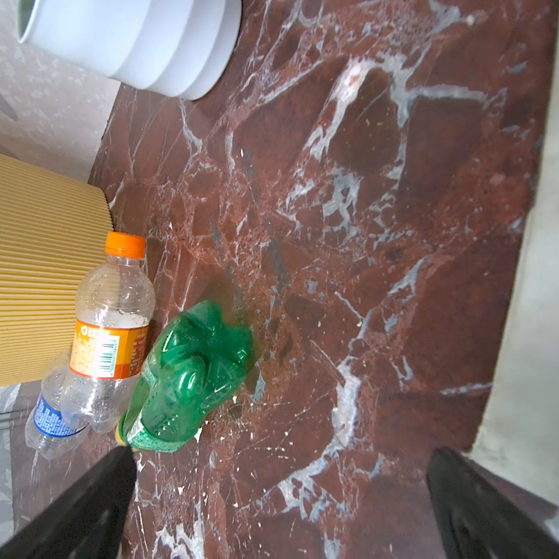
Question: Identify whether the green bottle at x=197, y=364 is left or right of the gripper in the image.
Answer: Left!

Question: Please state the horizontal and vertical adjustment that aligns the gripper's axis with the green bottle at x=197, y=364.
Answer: 41 millimetres left, then 25 millimetres down.

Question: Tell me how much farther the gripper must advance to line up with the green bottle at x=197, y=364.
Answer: 71 millimetres forward.

